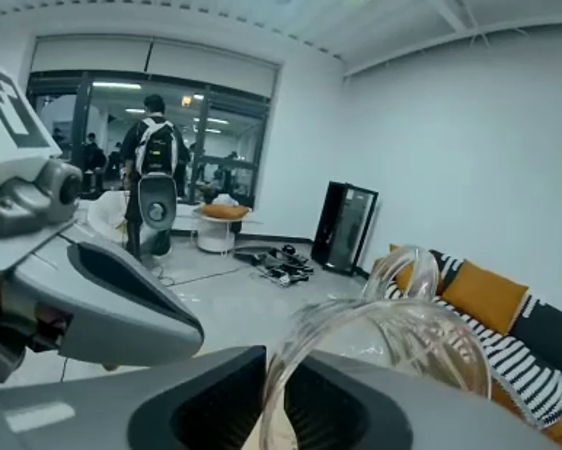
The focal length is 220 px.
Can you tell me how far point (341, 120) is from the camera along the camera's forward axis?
295.6cm

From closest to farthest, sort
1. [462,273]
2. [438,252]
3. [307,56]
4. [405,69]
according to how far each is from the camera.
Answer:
1. [462,273]
2. [438,252]
3. [405,69]
4. [307,56]

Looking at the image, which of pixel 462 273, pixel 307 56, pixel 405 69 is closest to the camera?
pixel 462 273

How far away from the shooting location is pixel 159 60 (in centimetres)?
218.5

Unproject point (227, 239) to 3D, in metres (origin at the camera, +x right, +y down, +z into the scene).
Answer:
(-0.606, 0.164, 2.454)

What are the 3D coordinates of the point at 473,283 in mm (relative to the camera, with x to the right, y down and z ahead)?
(1301, 375, 1169)

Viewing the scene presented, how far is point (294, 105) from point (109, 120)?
2.48m

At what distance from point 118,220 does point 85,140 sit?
1.51 metres

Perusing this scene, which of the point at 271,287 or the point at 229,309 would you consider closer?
the point at 229,309

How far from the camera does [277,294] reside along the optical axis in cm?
178.2

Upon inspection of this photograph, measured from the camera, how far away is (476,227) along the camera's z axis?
1347mm

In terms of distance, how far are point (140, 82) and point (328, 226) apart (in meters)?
3.04

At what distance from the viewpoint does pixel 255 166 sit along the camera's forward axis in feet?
10.00

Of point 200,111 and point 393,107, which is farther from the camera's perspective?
point 200,111

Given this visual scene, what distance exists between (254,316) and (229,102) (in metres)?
2.65

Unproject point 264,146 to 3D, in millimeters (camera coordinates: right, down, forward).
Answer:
(-222, -1058, 2864)

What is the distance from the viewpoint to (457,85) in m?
1.44

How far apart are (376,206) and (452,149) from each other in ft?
3.20

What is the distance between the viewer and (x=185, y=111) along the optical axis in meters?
2.58

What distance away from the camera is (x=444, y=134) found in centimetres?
161.1

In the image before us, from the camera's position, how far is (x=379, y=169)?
2.32 m

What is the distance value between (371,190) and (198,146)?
2248 millimetres

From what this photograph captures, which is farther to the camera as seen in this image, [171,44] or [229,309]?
[171,44]
